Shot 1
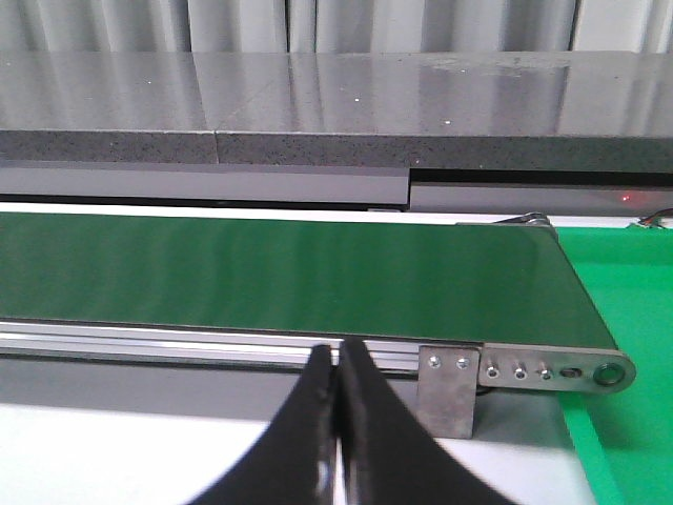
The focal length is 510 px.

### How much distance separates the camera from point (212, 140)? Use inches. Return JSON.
{"answer_in": 22.7}

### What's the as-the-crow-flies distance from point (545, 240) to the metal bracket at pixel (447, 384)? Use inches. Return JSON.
{"answer_in": 6.1}

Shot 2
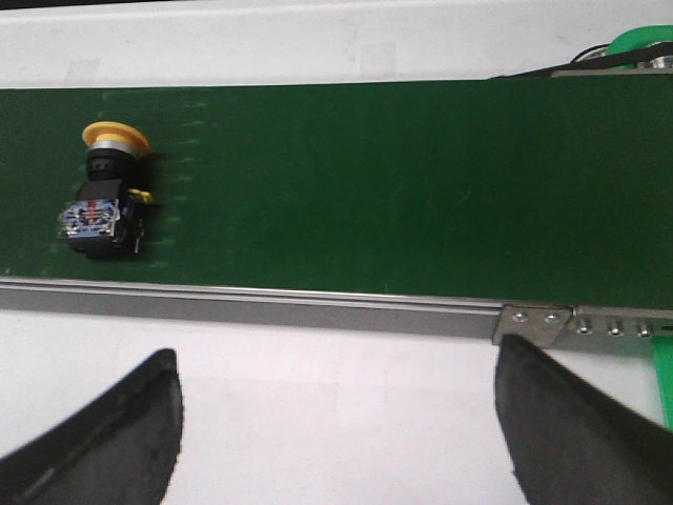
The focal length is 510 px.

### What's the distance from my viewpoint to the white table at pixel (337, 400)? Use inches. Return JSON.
{"answer_in": 12.6}

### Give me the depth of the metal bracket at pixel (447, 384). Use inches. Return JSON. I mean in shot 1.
{"answer_in": 11.5}

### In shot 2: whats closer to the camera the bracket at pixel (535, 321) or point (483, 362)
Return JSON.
{"answer": "bracket at pixel (535, 321)"}

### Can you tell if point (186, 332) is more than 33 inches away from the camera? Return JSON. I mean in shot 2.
{"answer": false}

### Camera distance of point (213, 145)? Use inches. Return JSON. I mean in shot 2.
{"answer_in": 13.0}

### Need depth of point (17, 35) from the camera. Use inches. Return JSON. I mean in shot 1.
{"answer_in": 48.7}

